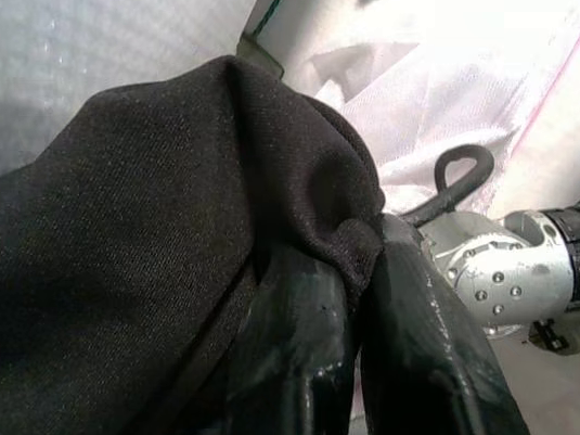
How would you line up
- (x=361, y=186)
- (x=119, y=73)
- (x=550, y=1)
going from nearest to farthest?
(x=361, y=186)
(x=119, y=73)
(x=550, y=1)

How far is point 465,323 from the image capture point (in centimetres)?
6.3

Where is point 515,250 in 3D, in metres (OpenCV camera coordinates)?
(0.105, 0.015, 0.202)

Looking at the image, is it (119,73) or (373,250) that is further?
(119,73)

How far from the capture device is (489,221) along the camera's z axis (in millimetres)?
218

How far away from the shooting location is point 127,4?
0.164m

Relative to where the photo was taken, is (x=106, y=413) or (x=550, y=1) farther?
(x=550, y=1)

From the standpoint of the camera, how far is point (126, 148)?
0.076 metres

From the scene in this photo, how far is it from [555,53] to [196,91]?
1.122 feet

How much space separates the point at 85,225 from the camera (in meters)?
0.072

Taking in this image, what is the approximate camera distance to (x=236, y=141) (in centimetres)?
8.6

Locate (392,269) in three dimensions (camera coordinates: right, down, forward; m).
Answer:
(0.016, 0.008, 0.070)

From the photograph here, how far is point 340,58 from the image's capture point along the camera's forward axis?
1.398 ft

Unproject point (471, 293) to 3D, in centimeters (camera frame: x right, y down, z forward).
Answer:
(8.3, 3.5, 20.0)

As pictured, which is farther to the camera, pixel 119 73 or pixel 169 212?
pixel 119 73

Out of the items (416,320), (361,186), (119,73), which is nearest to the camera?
(416,320)

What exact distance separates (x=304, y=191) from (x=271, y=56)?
16.64 inches

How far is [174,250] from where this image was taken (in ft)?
0.255

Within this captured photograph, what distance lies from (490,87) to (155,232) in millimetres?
341

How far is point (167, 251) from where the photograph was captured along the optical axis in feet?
0.254

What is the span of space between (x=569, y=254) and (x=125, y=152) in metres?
0.208

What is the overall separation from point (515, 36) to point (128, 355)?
365 millimetres

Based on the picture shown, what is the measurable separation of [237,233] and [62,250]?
29mm
